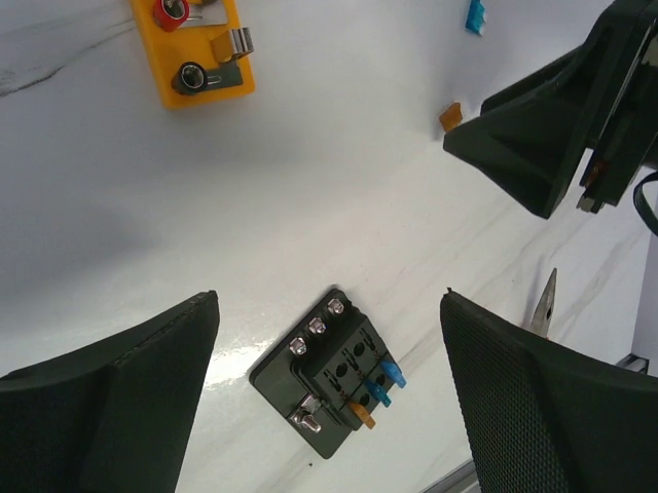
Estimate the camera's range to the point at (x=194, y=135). 6.6 inches
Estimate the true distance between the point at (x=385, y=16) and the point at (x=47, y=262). 8.0 inches
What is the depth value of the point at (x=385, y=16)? 8.6 inches
